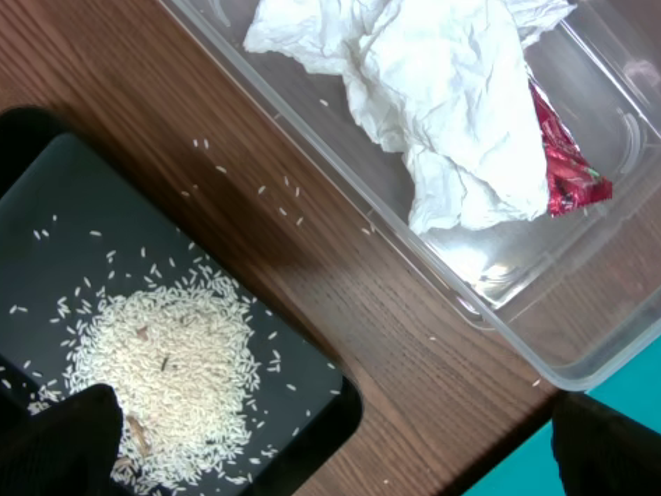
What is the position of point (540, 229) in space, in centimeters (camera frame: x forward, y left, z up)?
(30.1, -14.0, 1.2)

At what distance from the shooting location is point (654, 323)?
0.670 ft

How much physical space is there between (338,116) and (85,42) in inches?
6.44

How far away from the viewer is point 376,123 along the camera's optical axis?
0.276m

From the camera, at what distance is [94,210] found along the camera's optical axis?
11.47 inches

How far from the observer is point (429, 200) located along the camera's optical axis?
0.879 feet

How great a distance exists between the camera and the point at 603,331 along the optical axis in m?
0.314

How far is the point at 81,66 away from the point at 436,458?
0.354m

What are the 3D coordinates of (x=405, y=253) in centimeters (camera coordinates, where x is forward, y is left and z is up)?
(30.4, -5.1, -0.4)

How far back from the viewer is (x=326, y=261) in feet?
0.996

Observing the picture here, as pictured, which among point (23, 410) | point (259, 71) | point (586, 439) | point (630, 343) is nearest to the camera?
point (586, 439)

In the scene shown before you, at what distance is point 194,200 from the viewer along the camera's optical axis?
0.296 metres

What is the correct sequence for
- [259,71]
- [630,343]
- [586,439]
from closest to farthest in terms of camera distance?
[586,439]
[630,343]
[259,71]

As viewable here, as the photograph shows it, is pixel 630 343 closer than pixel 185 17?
Yes

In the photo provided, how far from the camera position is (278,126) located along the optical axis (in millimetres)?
292

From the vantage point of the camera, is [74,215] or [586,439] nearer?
[586,439]

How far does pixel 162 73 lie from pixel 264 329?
176mm

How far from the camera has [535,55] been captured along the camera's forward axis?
0.286 meters

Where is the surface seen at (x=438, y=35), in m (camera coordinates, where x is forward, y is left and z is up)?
(0.230, -0.055, 0.108)

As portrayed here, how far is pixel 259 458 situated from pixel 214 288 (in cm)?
12.5

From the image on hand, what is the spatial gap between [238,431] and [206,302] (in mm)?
93

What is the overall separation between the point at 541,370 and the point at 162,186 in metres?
0.243

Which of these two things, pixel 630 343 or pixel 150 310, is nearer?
pixel 630 343
